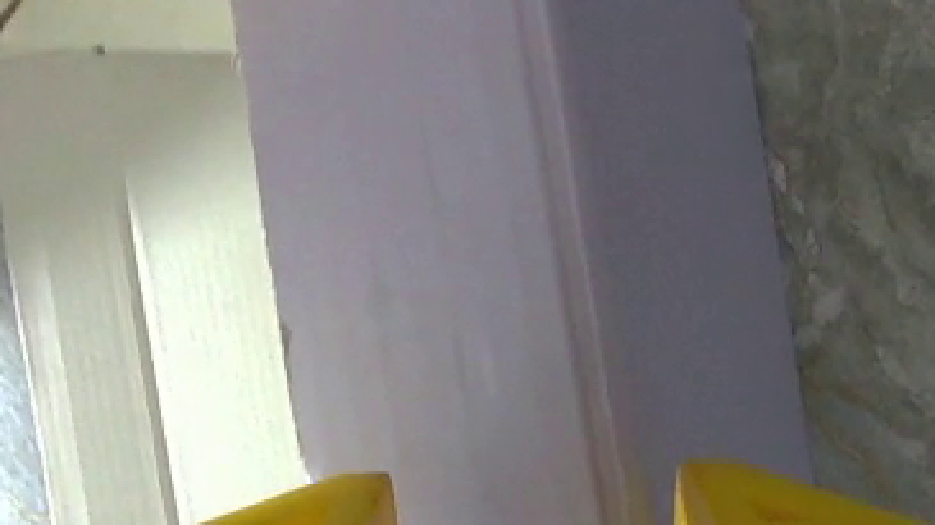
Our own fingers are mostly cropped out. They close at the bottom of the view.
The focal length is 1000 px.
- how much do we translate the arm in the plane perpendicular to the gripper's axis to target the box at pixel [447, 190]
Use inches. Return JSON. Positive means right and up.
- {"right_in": -0.3, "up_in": 1.0}
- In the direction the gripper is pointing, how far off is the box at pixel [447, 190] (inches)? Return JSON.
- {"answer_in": 0.7}
